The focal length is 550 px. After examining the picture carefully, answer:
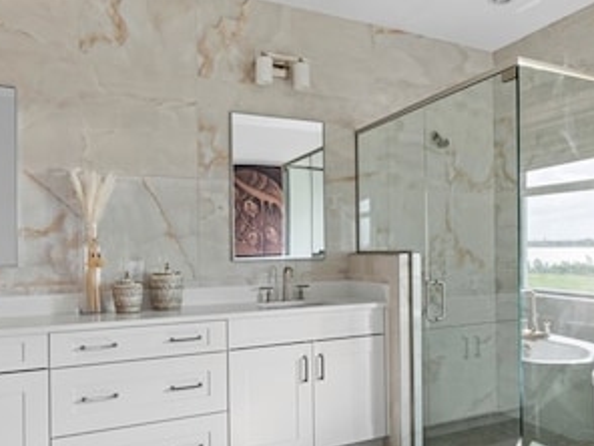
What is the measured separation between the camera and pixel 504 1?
3451 millimetres

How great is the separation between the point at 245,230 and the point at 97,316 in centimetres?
98

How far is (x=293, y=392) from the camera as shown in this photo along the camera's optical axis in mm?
2989

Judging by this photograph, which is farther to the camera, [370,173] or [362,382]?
[370,173]

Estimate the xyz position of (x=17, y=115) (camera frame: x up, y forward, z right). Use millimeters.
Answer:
(541, 3148, -1398)

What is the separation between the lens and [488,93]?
264 centimetres

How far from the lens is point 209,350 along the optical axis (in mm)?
2839

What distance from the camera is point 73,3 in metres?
3.29

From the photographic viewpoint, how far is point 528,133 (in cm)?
242

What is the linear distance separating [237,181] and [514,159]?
1747 millimetres

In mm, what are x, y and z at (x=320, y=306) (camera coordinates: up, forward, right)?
(-478, 3126, 151)

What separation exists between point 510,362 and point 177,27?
8.77 feet

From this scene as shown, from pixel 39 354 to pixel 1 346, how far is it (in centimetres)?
14

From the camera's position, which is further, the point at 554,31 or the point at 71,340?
the point at 554,31

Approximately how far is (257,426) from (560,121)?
2189 millimetres

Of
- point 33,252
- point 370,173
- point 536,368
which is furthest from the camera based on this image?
point 370,173

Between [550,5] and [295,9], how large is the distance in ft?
5.47

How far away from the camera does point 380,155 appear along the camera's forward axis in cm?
365

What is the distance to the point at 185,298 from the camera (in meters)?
3.36

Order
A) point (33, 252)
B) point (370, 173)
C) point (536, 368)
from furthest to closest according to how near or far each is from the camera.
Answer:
point (370, 173) → point (33, 252) → point (536, 368)

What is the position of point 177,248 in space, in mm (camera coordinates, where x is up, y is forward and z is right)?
(-156, 3376, -665)

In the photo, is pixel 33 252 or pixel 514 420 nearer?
pixel 514 420

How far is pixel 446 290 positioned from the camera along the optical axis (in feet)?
10.1
